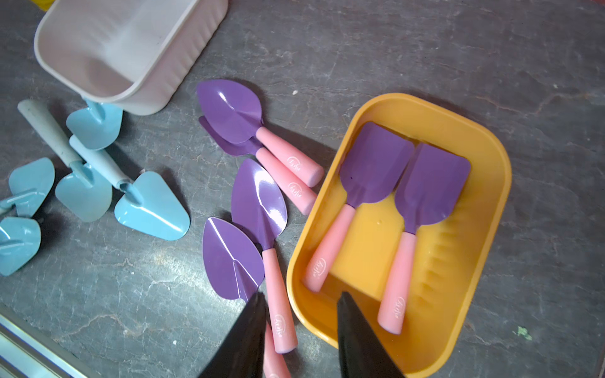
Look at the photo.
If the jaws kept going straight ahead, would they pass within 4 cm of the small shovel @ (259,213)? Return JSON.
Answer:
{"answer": false}
